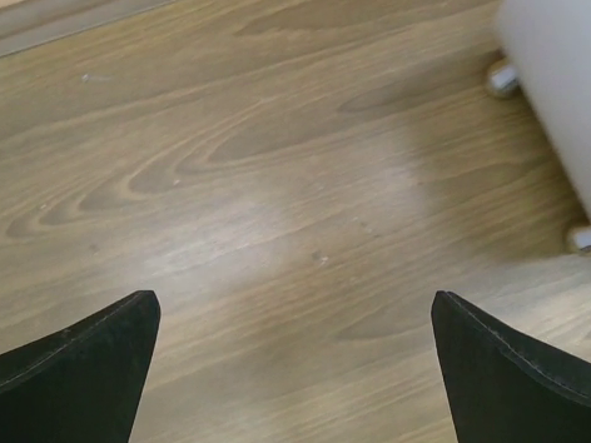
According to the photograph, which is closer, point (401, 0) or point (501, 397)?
point (501, 397)

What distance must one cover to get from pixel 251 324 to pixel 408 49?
0.22 meters

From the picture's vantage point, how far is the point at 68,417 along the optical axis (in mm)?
97

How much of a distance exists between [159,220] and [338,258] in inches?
4.90

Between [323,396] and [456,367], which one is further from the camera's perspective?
[323,396]

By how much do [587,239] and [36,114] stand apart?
391 millimetres

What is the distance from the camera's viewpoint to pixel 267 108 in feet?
1.12

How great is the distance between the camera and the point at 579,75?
231 millimetres

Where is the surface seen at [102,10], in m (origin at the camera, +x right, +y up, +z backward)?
(-0.126, 0.138, -0.329)

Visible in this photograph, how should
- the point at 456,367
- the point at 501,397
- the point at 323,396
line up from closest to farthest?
the point at 501,397 → the point at 456,367 → the point at 323,396

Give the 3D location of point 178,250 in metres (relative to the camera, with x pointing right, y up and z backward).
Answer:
(-0.079, -0.020, -0.335)

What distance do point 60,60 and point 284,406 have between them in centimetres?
28.1

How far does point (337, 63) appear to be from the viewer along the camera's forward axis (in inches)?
13.63

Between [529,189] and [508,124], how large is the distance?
0.05m

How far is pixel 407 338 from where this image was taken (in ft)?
1.10

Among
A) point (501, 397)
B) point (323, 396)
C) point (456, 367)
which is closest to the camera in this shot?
point (501, 397)

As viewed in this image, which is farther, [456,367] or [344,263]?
[344,263]

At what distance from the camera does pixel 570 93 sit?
24.0 cm

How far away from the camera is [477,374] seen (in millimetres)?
109

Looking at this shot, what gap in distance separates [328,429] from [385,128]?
0.21 m

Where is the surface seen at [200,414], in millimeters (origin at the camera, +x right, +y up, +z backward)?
(-64, -131, -328)

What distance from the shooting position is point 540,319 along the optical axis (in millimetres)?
337

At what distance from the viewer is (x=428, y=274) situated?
0.34m
